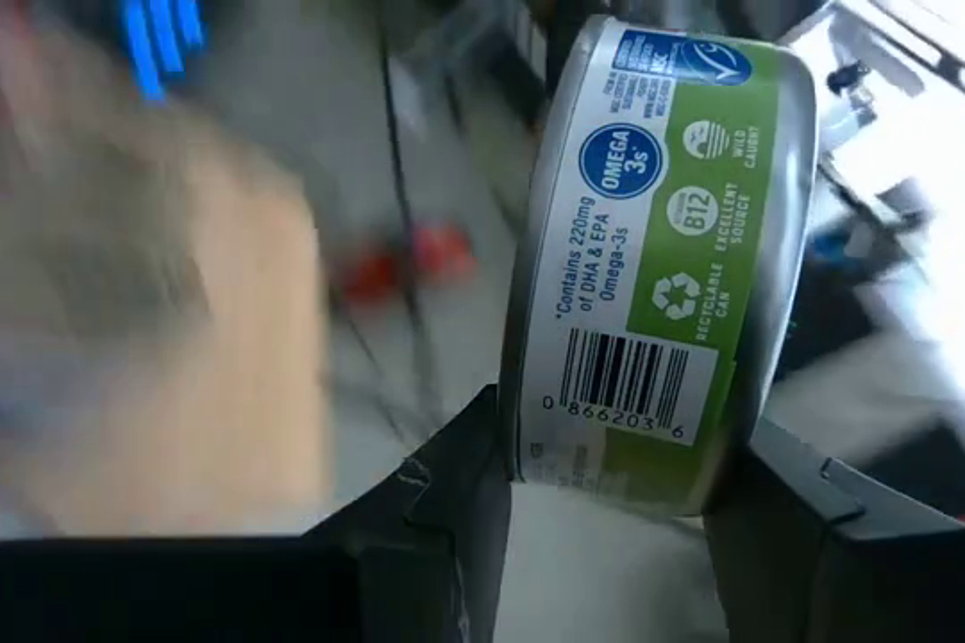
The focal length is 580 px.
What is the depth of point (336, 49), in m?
3.255
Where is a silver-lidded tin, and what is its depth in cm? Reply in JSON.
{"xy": [658, 265], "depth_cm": 7.4}
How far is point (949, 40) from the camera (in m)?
2.989
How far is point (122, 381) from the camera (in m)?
0.285
